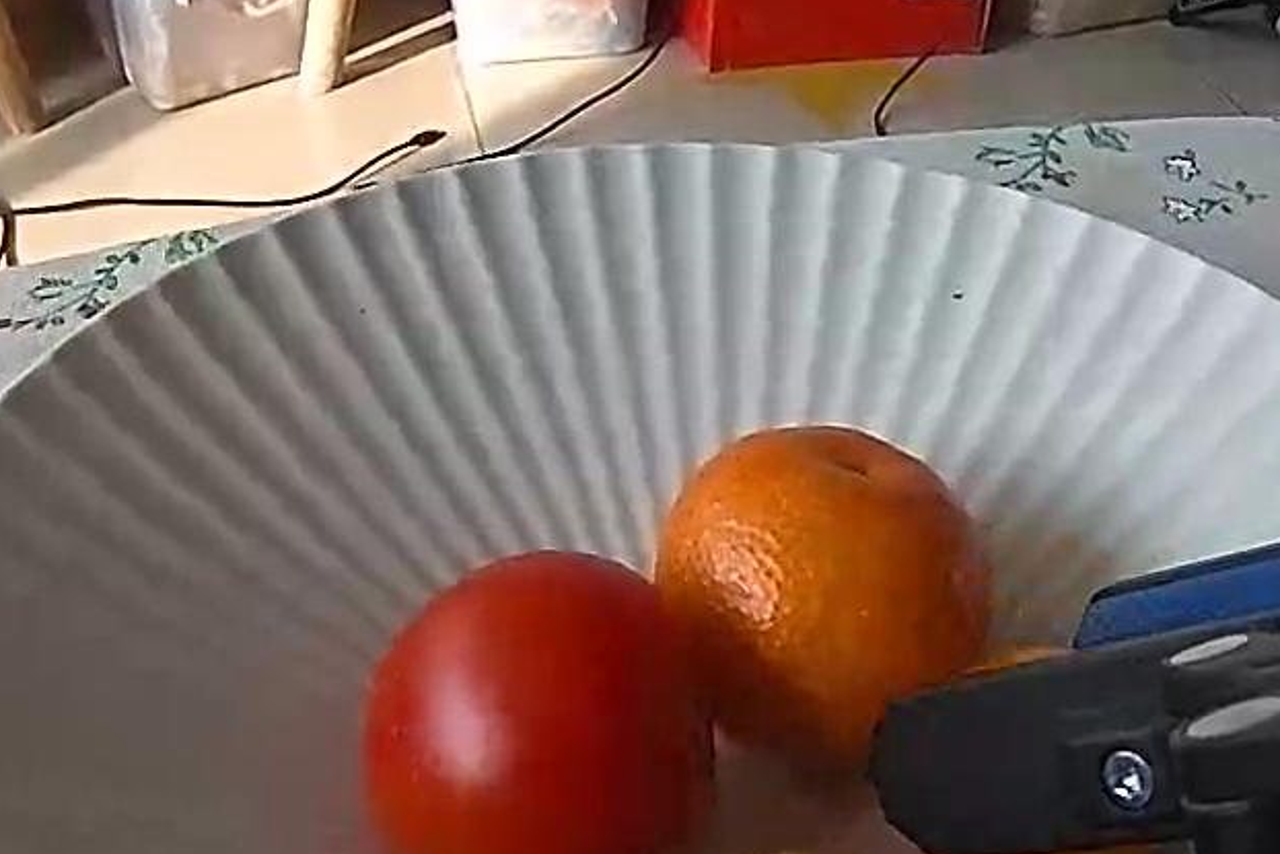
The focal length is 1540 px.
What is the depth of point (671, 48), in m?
1.084
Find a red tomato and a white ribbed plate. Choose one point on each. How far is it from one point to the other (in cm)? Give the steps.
Red tomato: at (538, 743), depth ≈ 15.0 cm
White ribbed plate: at (81, 762), depth ≈ 15.3 cm
Difference across the image ≈ 5.2 cm
Depth difference = 15.3 - 15.0 = 0.3 cm
Total distance = √(difference across the image² + depth difference²) = √(5.2² + 0.3²) = 5.2 cm
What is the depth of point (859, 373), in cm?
22.1
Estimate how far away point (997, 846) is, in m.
0.136
